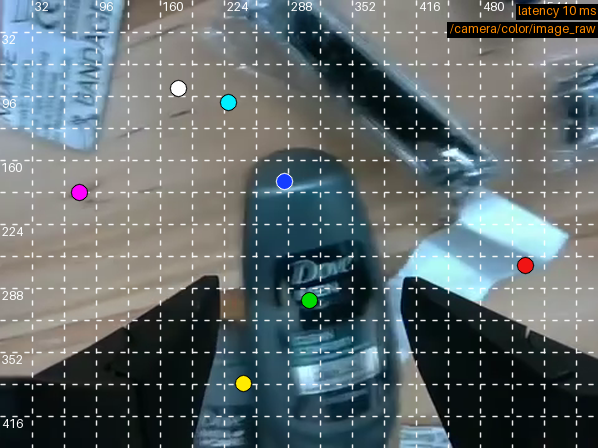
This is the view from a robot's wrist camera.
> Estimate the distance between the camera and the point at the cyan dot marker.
10.9cm
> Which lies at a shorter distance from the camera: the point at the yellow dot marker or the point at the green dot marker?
the point at the green dot marker
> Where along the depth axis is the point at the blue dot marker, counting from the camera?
10.7cm
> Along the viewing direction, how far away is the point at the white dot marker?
10.6cm
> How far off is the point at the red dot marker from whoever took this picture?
13.0cm
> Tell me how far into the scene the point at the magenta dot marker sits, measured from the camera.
12.3cm
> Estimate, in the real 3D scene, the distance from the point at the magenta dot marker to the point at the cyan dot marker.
5.7cm
